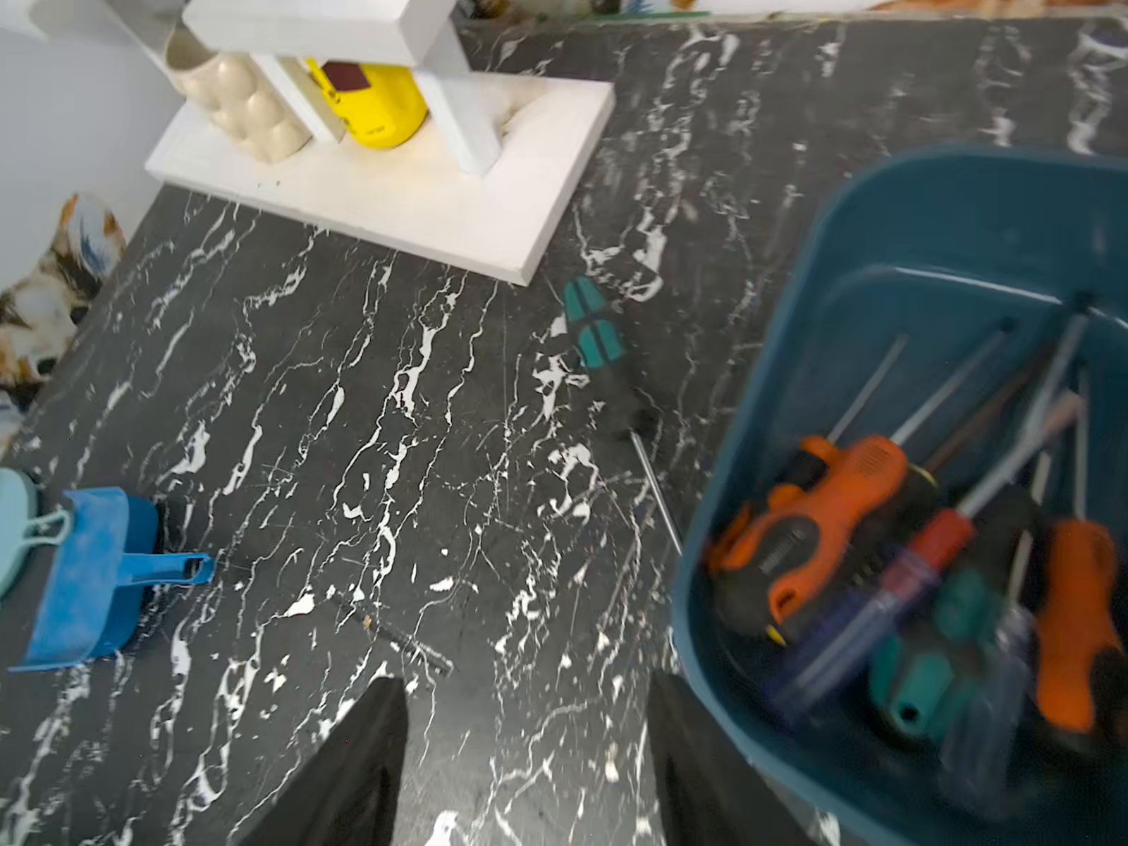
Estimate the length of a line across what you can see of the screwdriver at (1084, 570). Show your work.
Physical span ≈ 12.9 cm
Edges: (1082, 759), (1086, 407)
Span in the image = √((1086 − 1082)² + (759 − 407)²) = 352 px
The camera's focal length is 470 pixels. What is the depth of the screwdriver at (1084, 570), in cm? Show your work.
Depth = focal length × physical span / span in the image = 470 × 12.9 / 352 = 17.2 cm
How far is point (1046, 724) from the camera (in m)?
0.171
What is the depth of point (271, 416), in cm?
35.8
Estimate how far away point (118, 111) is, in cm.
53.8
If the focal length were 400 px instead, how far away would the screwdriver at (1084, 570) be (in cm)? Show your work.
Depth = focal length × physical span / span in the image = 400 × 12.9 / 352 = 14.7 cm
